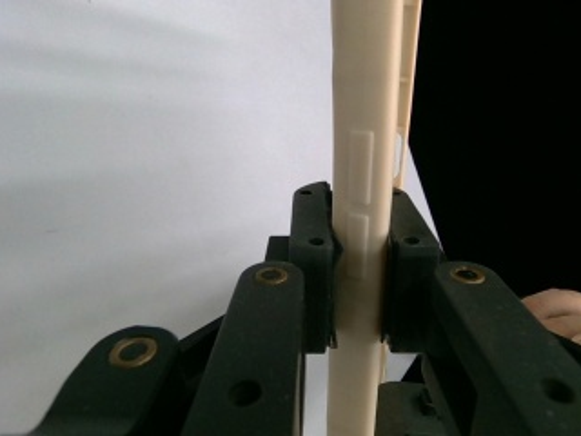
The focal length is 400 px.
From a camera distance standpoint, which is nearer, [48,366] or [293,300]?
[293,300]

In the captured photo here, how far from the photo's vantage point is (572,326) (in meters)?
0.136

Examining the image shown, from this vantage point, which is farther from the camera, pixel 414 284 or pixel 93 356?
pixel 414 284

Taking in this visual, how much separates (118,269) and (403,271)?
0.145 meters

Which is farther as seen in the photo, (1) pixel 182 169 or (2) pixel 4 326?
(1) pixel 182 169

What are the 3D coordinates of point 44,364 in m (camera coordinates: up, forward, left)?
(-0.055, 0.154, 0.091)

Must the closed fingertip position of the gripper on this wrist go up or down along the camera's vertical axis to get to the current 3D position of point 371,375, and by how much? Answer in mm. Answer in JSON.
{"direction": "down", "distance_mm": 37}

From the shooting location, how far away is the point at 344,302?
89 millimetres

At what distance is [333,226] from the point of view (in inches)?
3.46

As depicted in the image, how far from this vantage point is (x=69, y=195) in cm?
17.5

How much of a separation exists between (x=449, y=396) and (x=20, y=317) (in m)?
0.152

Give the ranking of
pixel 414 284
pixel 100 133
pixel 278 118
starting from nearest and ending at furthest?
pixel 414 284 → pixel 100 133 → pixel 278 118

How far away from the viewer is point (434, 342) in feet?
0.254

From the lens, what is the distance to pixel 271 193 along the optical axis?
28.1 centimetres

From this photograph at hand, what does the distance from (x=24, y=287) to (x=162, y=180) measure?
0.265 feet

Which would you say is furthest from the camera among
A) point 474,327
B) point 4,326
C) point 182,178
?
point 182,178

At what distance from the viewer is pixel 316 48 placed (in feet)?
1.272

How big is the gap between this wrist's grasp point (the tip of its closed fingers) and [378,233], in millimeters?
27

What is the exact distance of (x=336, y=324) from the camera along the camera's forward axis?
92 mm

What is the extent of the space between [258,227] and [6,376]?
15.0 centimetres

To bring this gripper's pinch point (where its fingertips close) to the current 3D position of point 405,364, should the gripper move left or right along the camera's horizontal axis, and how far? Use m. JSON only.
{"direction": "right", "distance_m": 0.096}

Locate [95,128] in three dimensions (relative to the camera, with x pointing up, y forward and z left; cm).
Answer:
(4.2, 19.1, 9.1)

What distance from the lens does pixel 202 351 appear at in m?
0.072

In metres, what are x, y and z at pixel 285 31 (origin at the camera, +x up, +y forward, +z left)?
(0.164, 0.349, 0.003)

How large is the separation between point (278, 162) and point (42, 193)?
16.2cm

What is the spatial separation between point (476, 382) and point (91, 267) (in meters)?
0.163

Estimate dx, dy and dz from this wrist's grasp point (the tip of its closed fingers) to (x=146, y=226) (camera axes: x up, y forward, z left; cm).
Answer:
(-0.2, 8.9, 8.9)
